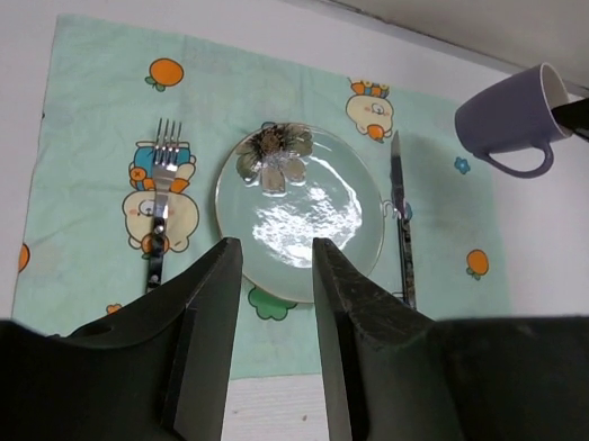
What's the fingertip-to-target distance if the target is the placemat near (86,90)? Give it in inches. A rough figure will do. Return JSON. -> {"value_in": 14}
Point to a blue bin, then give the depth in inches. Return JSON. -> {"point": null, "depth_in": null}
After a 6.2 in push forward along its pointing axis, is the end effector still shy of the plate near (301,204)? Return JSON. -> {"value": true}
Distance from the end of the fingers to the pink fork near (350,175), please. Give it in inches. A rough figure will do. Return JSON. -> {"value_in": null}
